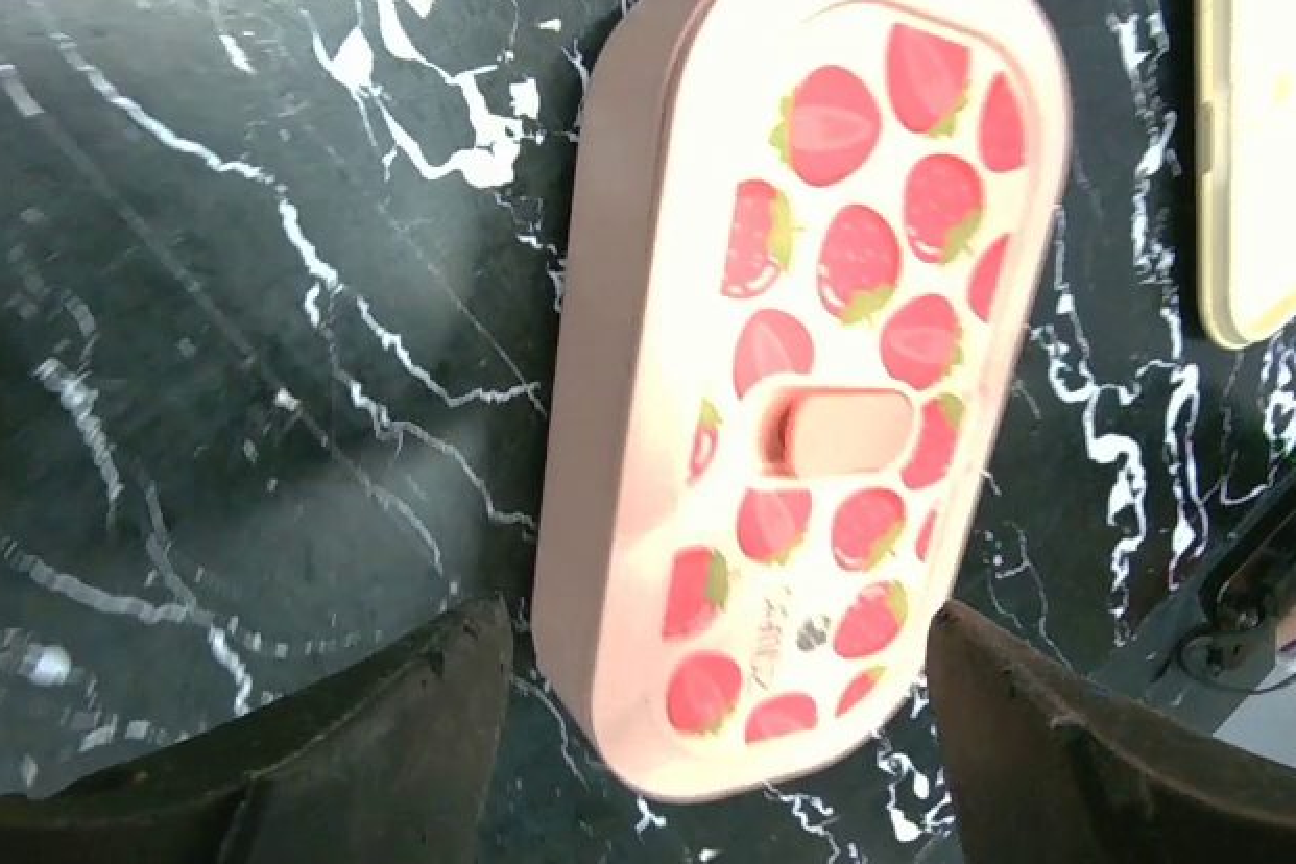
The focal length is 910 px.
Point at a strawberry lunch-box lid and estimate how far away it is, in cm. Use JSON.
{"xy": [827, 136], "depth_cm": 16.7}
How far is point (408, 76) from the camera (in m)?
0.173
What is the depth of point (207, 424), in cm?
17.6
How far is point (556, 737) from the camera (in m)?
0.250
